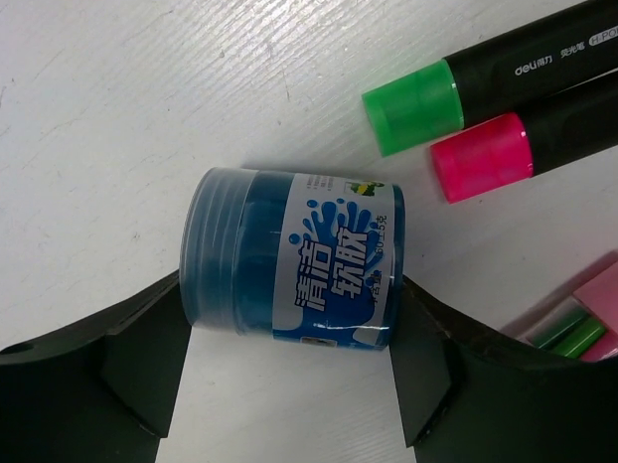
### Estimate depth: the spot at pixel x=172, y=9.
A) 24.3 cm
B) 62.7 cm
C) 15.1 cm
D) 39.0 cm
C

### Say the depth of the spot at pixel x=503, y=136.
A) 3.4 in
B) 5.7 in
B

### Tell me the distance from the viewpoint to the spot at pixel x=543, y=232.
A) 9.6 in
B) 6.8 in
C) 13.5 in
B

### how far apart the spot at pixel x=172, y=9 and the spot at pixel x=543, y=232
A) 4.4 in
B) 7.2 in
B

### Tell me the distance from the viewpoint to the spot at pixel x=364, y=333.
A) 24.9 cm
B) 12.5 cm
B

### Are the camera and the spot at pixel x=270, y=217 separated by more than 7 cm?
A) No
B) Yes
B

